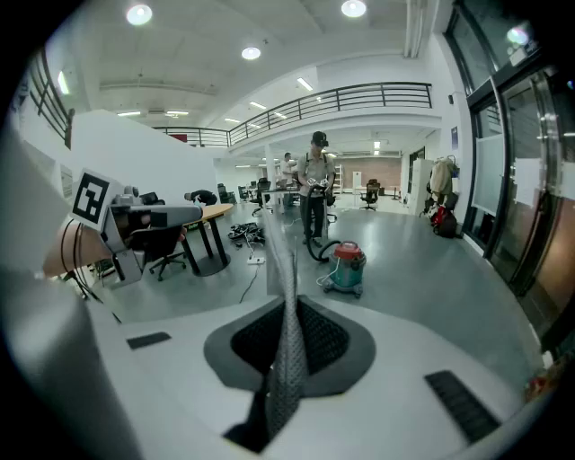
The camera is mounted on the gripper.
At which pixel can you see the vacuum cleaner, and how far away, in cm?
347,267, 104 cm
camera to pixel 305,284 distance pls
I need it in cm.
132
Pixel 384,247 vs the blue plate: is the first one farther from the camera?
not in this picture
